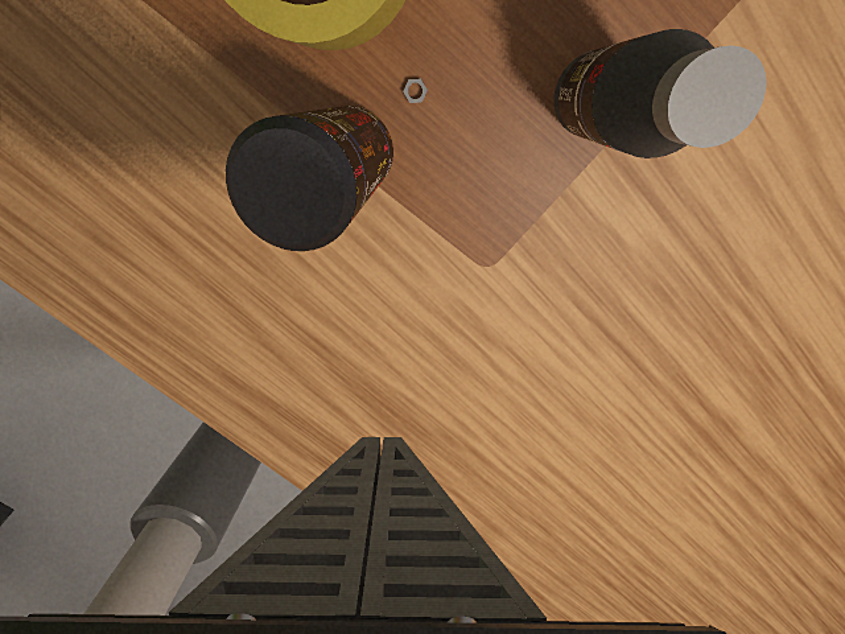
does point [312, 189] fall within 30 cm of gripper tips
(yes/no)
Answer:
Yes.
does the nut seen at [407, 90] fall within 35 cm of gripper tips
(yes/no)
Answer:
Yes.
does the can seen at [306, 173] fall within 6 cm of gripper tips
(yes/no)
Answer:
No.
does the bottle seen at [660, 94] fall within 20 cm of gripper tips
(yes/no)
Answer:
Yes.
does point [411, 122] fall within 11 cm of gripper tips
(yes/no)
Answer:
No.
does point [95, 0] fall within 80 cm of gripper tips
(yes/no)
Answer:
Yes.
